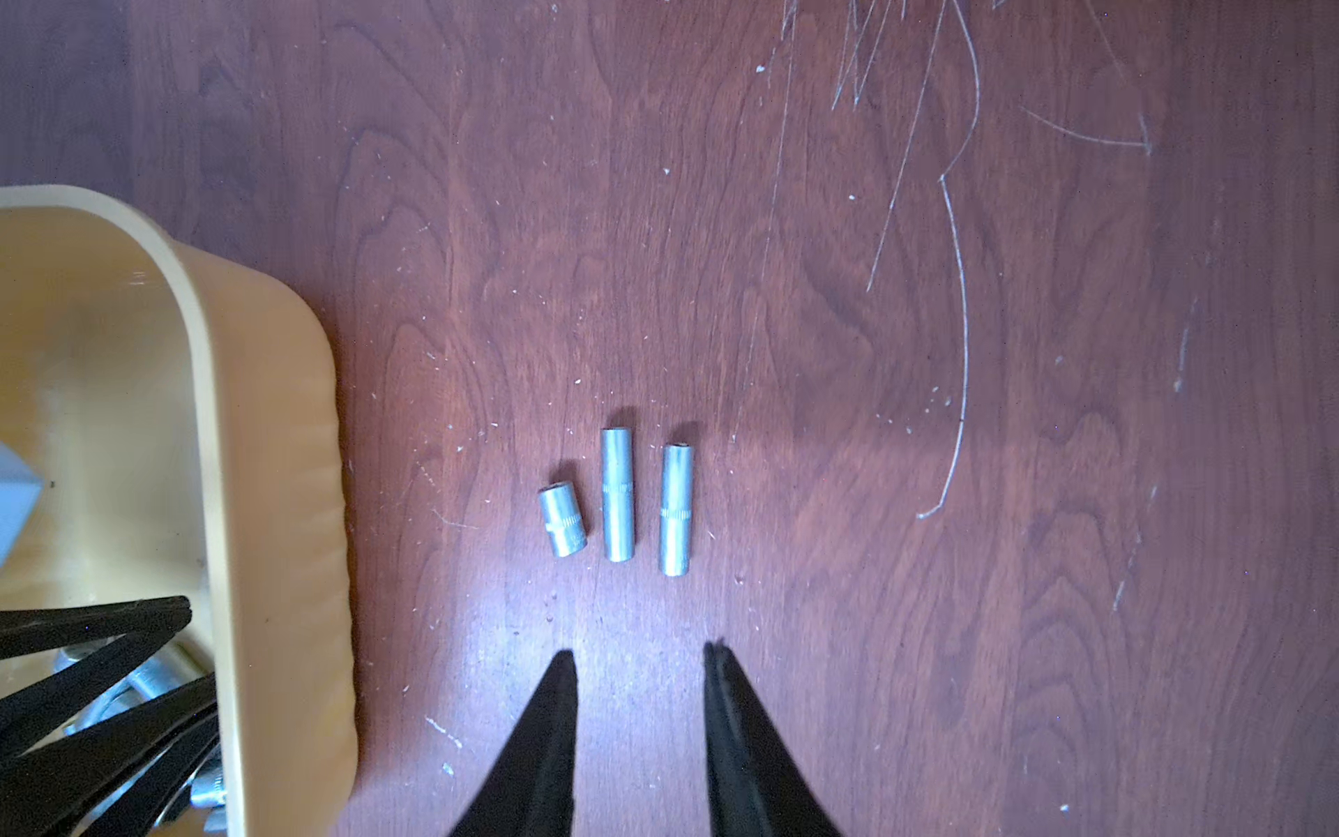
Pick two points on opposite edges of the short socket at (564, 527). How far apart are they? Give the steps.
Real size ~ 2.5 cm
Opposite edges: (552, 485), (572, 553)
Size in the image = sqrt((572 - 552)**2 + (553 - 485)**2) = 71 px
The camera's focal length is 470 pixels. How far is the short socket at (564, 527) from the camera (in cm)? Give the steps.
Depth = focal length * real size / size in the image = 470 * 2.5 / 71 = 16.5 cm
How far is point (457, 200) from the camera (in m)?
0.185
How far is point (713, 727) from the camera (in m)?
0.090
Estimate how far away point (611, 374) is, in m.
0.181
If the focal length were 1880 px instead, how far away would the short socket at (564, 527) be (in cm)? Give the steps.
Depth = focal length * real size / size in the image = 1880 * 2.5 / 71 = 66.2 cm
